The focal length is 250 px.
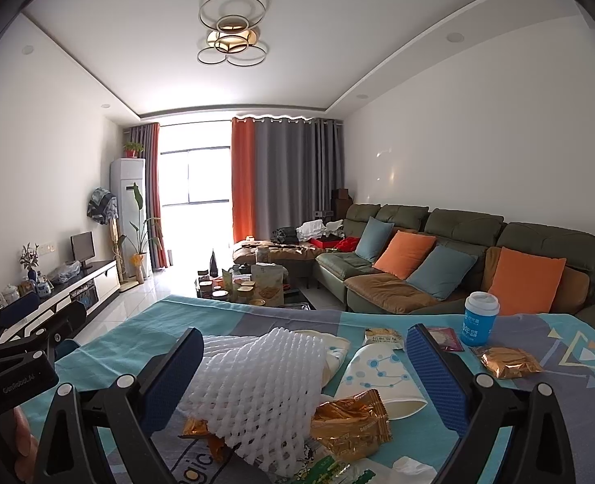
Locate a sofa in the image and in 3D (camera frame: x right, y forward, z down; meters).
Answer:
(480, 272), at (1.009, 1.112, 0.152)

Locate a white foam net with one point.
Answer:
[257, 389]

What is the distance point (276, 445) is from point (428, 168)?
87.99 inches

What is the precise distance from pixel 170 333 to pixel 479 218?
163.0 cm

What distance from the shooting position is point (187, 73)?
6.135 ft

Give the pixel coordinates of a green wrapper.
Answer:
(318, 483)

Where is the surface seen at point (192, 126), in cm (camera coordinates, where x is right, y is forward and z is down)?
(-157.4, 324.2, -174.2)

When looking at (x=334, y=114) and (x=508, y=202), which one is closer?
(x=508, y=202)

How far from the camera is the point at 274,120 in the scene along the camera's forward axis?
3.336 meters

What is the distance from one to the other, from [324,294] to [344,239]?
2.142 feet

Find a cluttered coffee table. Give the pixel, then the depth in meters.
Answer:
[245,283], 1.109 meters

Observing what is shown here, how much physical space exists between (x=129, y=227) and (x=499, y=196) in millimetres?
3696

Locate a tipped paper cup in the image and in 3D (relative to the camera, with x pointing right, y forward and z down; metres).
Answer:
(384,381), at (0.082, 0.201, 0.131)

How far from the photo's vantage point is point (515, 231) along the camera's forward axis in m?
0.977

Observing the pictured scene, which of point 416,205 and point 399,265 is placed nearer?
point 399,265

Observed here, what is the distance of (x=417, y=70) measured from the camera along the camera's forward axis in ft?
5.681

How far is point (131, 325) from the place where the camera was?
0.347m

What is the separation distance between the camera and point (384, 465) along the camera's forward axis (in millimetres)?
130

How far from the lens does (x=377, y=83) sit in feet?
7.109

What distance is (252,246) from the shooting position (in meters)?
2.716

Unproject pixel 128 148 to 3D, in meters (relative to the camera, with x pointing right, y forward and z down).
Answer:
(-2.298, 2.683, -1.310)

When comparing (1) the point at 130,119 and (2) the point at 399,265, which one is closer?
(2) the point at 399,265
